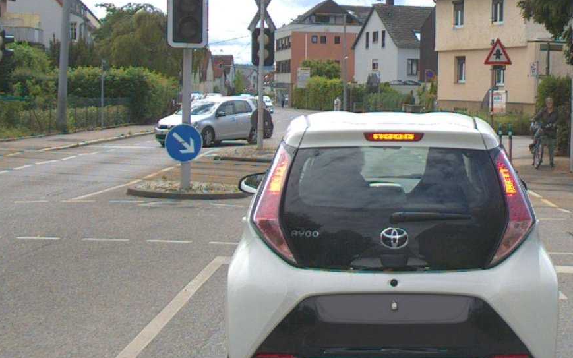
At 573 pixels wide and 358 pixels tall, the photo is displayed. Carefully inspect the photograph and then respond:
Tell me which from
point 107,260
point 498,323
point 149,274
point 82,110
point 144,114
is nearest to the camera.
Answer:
point 498,323

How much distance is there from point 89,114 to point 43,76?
9.90m

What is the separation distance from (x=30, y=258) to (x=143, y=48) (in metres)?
63.1

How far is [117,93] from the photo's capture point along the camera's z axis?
54.9 meters

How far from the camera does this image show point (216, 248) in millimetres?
11526

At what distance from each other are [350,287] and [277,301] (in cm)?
34

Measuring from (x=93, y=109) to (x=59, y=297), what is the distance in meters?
40.1

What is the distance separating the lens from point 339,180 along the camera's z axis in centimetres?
514

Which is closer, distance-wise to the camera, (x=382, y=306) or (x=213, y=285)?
(x=382, y=306)

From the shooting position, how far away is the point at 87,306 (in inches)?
322

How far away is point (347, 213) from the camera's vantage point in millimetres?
5083

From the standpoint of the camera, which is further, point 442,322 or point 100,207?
point 100,207

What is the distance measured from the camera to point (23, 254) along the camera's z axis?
35.8 feet

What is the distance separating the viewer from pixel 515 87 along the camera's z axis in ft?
166

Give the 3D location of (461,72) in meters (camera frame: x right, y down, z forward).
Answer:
(9.33, -5.37, 56.04)

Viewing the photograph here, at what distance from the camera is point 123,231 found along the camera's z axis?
12.8 meters

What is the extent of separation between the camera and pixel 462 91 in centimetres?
5539

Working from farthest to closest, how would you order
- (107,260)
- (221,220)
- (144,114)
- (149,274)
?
(144,114) > (221,220) > (107,260) > (149,274)

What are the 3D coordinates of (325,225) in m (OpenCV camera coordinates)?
(0.18, 0.20, 4.99)

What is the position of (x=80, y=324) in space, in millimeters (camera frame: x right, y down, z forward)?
(-1392, 934, 7507)

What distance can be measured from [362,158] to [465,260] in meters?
0.68

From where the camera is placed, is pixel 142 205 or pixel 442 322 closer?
pixel 442 322

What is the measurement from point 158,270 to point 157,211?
4.98 metres
